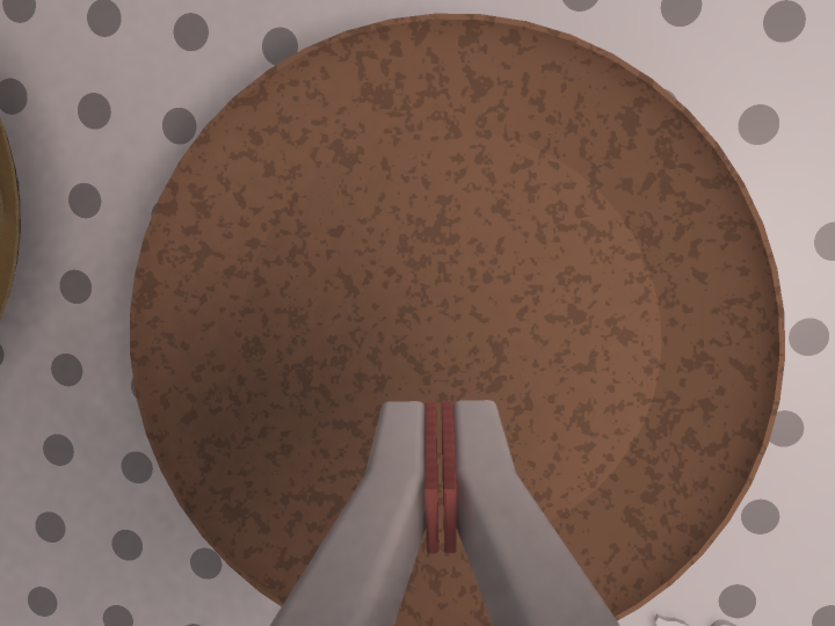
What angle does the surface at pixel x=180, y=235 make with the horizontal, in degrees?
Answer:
39 degrees.
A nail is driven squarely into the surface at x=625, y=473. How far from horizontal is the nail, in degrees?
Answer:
63 degrees.
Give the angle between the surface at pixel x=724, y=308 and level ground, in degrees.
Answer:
34 degrees.
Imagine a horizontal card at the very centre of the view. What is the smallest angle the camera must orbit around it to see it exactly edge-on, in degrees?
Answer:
80 degrees.
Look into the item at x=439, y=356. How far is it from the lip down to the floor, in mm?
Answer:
22 millimeters.
